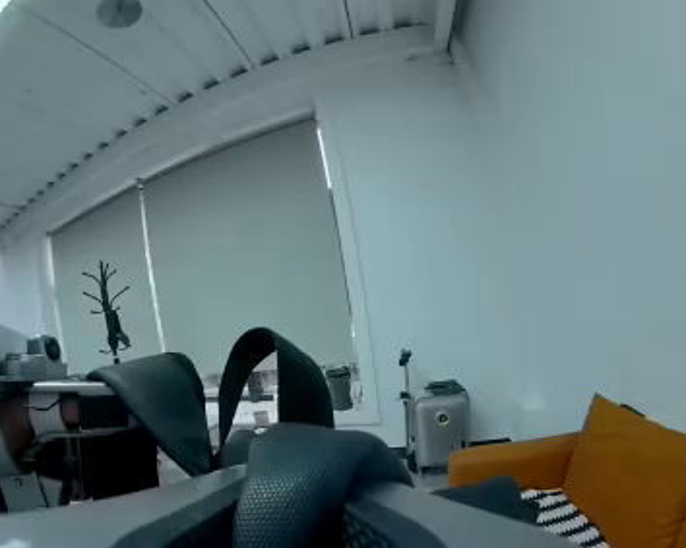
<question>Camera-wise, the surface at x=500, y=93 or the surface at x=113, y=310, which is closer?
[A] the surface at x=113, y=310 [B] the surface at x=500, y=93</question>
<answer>[B]</answer>
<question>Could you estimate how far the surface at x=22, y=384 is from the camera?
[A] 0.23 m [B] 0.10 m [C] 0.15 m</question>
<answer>[B]</answer>
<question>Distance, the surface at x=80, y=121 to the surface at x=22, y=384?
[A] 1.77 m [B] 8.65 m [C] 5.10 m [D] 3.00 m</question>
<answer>[D]</answer>
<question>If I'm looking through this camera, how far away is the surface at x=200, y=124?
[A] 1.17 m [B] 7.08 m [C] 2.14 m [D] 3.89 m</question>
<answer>[C]</answer>
